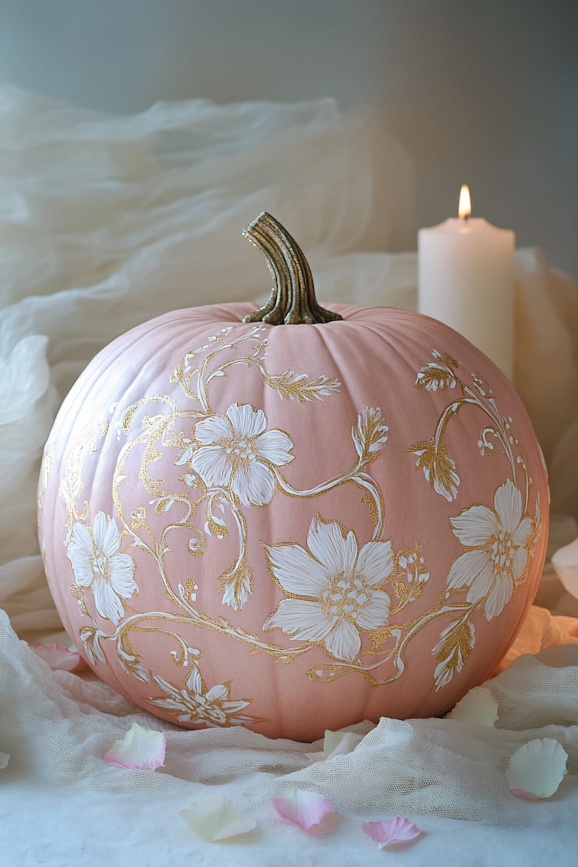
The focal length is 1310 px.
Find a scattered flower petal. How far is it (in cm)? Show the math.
Location: (217, 818)
Edges: (180, 811), (256, 826)
Apparent span = √((256 - 180)² + (826 - 811)²) = 77 px
Real span ≈ 3.5 cm
Distance = focal length × real span / apparent span = 1310 × 3.5 / 77 = 59.5 cm
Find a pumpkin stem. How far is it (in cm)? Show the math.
Location: (285, 277)
Edges: (262, 213), (302, 323)
Apparent span = √((302 - 262)² + (323 - 213)²) = 117 px
Real span ≈ 6.4 cm
Distance = focal length × real span / apparent span = 1310 × 6.4 / 117 = 71.7 cm
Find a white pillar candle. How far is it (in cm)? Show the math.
Location: (470, 282)
Edges: (463, 186), (511, 379)
Apparent span = √((511 - 463)² + (379 - 186)²) = 199 px
Real span ≈ 13.6 cm
Distance = focal length × real span / apparent span = 1310 × 13.6 / 199 = 89.5 cm
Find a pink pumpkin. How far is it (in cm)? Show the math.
Location: (290, 513)
Edges: (43, 509), (546, 513)
Apparent span = √((546 - 43)² + (513 - 509)²) = 503 px
Real span ≈ 24.7 cm
Distance = focal length × real span / apparent span = 1310 × 24.7 / 503 = 64.3 cm
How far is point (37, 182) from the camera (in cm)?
89.5
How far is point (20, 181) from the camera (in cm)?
89.2
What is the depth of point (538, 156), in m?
0.978
